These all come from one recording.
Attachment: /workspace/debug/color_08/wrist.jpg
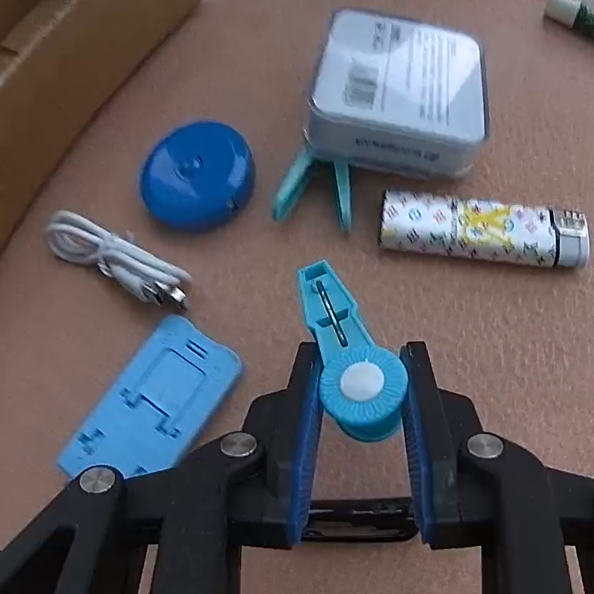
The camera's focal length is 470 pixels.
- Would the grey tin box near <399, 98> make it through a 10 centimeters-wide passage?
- Yes
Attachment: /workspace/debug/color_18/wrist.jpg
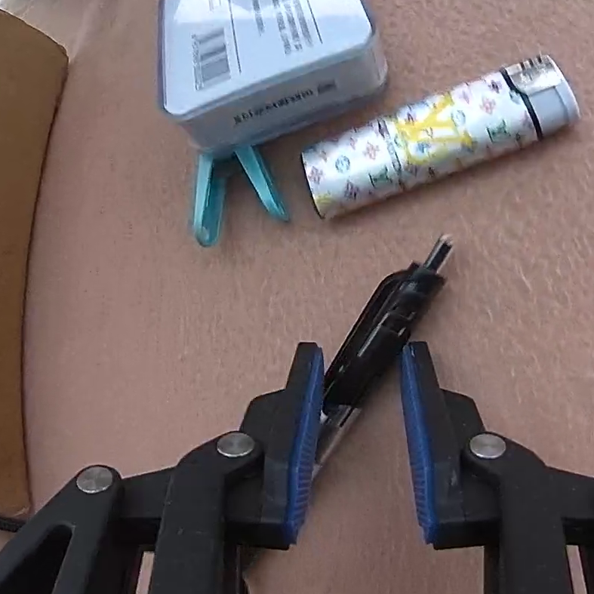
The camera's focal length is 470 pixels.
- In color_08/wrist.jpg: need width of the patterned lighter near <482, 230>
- Around 2.3 centimeters
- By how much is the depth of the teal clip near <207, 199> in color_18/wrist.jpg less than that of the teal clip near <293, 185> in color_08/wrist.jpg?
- 3.1 centimeters
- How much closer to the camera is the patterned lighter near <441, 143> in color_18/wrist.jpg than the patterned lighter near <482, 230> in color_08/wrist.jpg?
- 4.3 centimeters
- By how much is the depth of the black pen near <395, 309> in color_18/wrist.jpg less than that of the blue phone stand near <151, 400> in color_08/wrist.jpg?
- 2.4 centimeters
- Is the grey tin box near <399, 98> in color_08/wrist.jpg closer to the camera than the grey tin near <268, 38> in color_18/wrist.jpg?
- No
